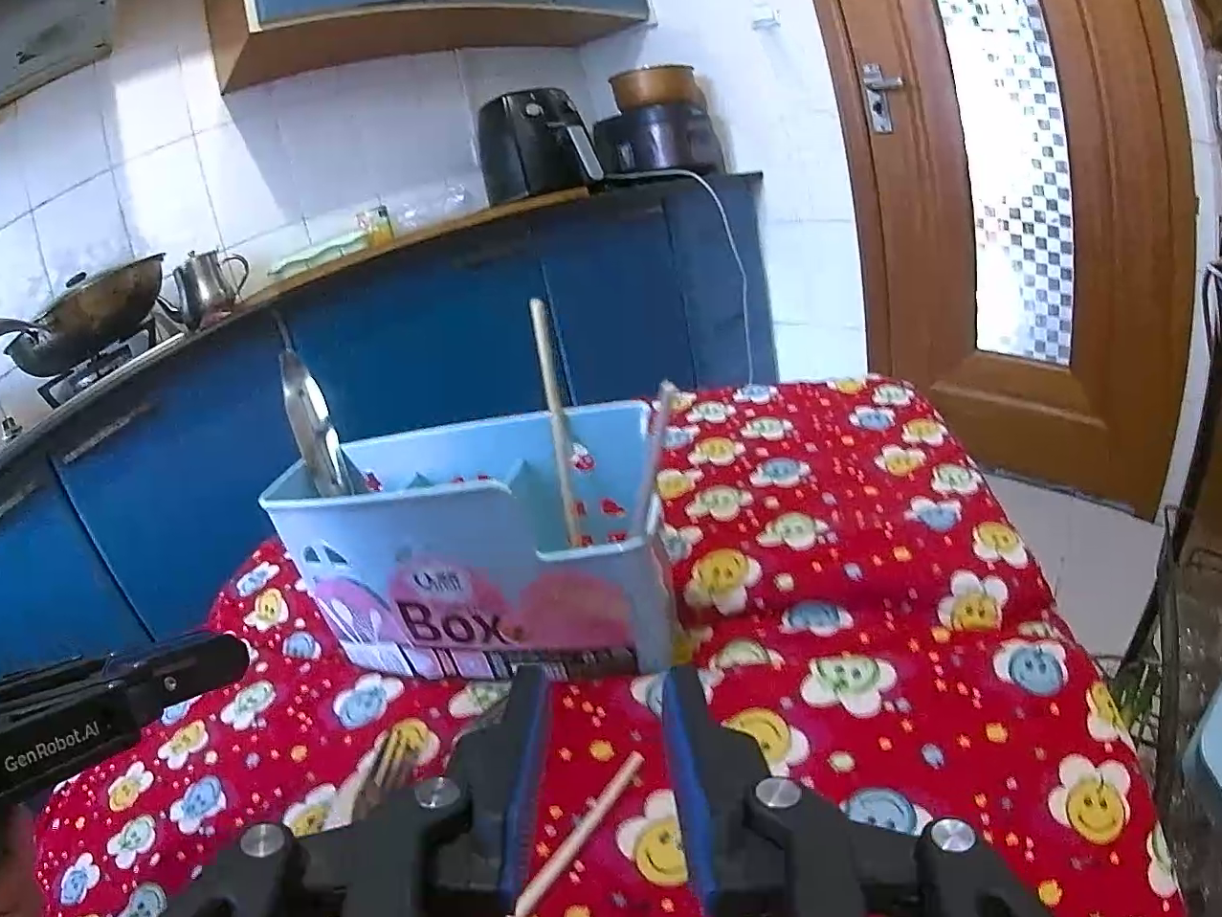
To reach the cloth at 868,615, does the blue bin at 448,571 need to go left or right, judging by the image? Right.
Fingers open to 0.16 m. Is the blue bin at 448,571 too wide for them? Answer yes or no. No.
